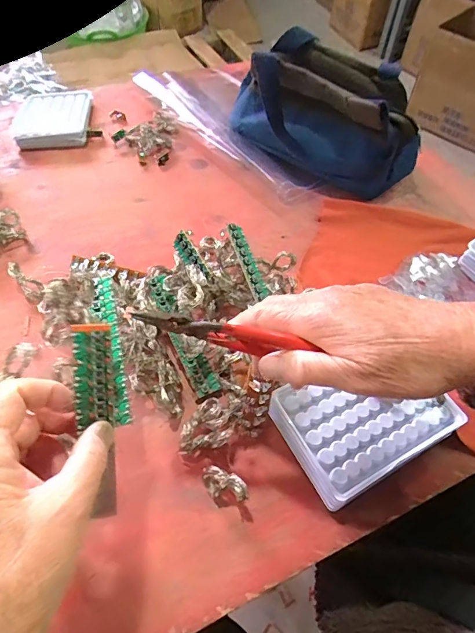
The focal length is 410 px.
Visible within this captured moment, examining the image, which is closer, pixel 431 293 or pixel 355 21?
pixel 431 293

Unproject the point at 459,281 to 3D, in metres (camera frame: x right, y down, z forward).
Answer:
(0.240, -0.038, 0.447)

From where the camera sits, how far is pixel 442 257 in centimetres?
45.9

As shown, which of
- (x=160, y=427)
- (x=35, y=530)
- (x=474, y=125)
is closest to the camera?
(x=35, y=530)

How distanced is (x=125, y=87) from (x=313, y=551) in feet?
2.280

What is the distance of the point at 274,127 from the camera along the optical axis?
0.519 metres

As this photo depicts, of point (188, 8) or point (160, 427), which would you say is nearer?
point (160, 427)

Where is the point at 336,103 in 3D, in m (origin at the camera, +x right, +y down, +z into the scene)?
(0.114, -0.244, 0.474)

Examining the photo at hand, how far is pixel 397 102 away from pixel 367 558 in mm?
495

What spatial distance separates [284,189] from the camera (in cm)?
50.9

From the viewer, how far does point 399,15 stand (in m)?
1.819

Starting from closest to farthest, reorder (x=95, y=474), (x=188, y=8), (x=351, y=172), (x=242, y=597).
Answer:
(x=95, y=474)
(x=242, y=597)
(x=351, y=172)
(x=188, y=8)

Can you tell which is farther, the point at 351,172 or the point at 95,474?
the point at 351,172

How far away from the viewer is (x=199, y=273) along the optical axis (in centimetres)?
37.0

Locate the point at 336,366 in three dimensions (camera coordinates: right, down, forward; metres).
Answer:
(0.054, 0.027, 0.226)

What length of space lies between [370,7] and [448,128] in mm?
864

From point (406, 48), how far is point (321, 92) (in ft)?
5.725

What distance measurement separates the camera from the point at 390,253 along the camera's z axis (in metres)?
0.464

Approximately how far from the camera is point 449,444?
0.345m

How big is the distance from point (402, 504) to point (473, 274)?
0.257 m

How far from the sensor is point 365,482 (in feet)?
0.992

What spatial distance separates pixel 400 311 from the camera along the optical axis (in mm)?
233

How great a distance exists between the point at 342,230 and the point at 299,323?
0.270m
